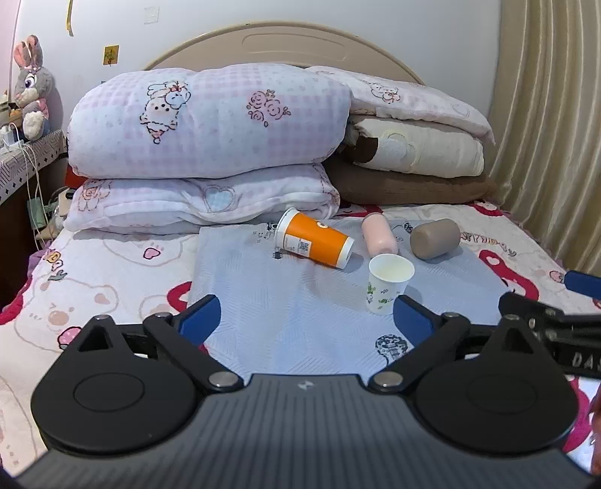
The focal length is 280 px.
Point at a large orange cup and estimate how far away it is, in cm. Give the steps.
Position in the image: (301, 235)
Edges: (277, 226), (351, 249)
Span in the image = sqrt((351 - 277)**2 + (249 - 226)**2) = 77 px
Actual span ~ 13.8 cm
Distance = focal length * actual span / span in the image = 280 * 13.8 / 77 = 50.2 cm
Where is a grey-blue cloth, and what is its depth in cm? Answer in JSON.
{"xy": [295, 315], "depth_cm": 41.6}
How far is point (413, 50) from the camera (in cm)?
101.4
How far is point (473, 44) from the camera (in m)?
1.01
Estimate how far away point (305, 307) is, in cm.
43.1
